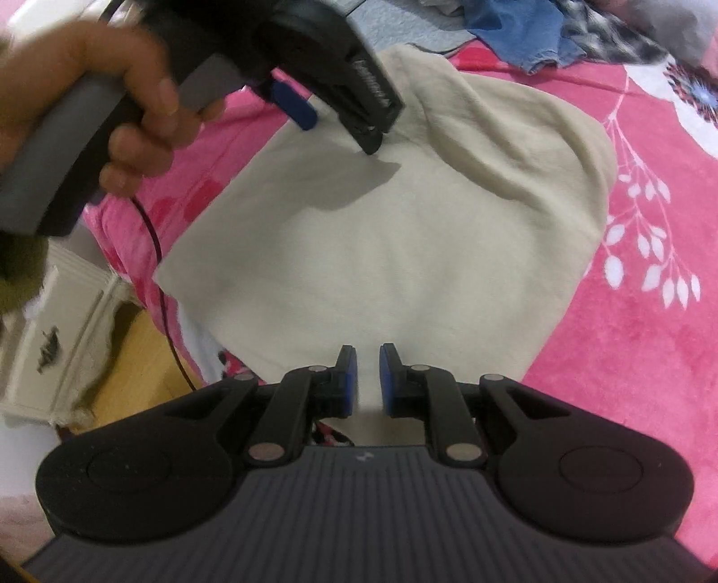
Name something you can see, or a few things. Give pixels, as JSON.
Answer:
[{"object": "thin cable", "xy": [153, 233]}, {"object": "wooden floor", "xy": [135, 359]}]

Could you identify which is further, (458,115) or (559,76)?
(559,76)

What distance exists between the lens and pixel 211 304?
19.6cm

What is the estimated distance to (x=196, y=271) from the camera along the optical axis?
0.680ft

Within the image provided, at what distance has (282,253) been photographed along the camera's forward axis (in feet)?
0.650

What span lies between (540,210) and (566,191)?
2.2cm

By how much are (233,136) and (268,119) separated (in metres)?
0.042

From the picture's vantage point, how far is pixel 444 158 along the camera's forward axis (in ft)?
0.617

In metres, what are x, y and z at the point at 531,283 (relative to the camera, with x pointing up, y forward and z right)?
(0.004, 0.155, 0.084)

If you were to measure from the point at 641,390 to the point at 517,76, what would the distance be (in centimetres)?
28.4

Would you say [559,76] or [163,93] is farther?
[559,76]

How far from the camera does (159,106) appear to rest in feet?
0.308

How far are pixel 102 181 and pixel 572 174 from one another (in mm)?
235

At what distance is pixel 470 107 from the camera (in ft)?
0.565

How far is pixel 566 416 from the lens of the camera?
63 mm

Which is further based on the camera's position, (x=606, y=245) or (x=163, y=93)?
(x=606, y=245)

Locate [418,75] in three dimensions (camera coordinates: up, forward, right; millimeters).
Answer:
(138, 180, 34)

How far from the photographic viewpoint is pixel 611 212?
184 mm
